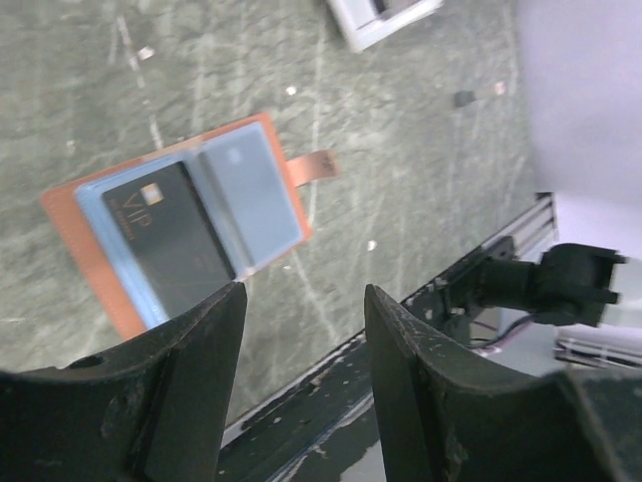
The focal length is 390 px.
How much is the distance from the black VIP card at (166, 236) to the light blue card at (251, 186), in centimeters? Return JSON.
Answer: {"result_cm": 7.0}
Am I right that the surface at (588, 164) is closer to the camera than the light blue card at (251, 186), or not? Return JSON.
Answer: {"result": false}
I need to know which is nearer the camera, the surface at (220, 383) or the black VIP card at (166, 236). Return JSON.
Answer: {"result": "surface at (220, 383)"}
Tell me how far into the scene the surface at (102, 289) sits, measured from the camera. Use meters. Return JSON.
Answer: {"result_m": 0.222}
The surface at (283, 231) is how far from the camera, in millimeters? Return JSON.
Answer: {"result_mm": 299}
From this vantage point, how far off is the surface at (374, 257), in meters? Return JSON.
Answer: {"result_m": 0.386}
